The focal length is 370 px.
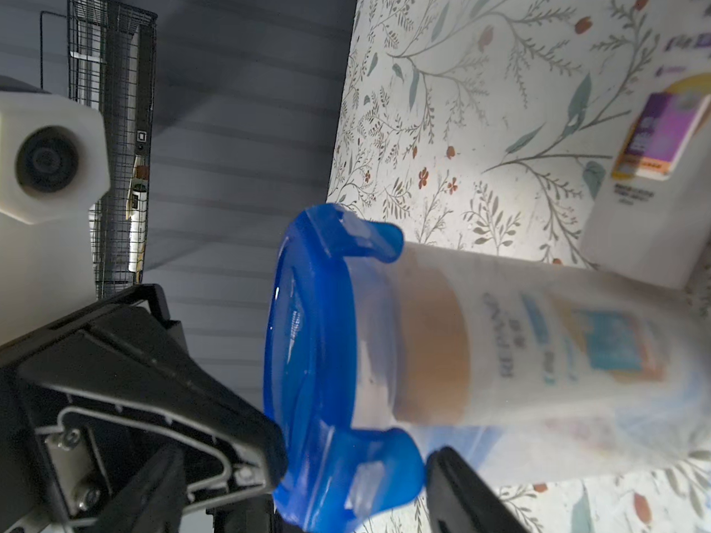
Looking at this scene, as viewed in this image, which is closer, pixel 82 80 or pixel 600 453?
pixel 600 453

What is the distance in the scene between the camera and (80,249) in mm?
124

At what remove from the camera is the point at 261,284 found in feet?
2.229

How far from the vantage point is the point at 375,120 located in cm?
44.6

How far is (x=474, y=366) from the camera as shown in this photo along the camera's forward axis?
0.349ft

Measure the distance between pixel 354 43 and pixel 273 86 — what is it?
14.5 centimetres

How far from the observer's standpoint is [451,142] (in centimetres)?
30.5

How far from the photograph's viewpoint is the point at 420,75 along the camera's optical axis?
35.7cm

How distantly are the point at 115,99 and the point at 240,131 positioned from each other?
18.7cm

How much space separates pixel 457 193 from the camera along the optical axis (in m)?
0.292

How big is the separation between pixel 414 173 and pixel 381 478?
294mm

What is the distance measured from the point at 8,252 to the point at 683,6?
236 millimetres

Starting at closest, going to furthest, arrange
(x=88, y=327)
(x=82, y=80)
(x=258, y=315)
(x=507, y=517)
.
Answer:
(x=507, y=517)
(x=88, y=327)
(x=82, y=80)
(x=258, y=315)

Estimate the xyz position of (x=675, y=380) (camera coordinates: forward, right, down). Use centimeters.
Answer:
(13.6, 10.2, 3.4)

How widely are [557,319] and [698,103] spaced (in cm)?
8.2

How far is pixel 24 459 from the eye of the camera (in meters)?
0.105

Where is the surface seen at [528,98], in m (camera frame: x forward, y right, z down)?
(0.235, 0.101, -0.094)

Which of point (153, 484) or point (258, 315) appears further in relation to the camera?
point (258, 315)

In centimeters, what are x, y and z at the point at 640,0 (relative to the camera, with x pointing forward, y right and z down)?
(18.0, 12.5, -11.1)

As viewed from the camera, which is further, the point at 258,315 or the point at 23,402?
the point at 258,315

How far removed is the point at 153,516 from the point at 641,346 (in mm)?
148

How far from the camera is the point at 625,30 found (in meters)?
0.185

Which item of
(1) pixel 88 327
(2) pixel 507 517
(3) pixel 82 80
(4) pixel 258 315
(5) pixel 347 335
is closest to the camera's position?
(2) pixel 507 517
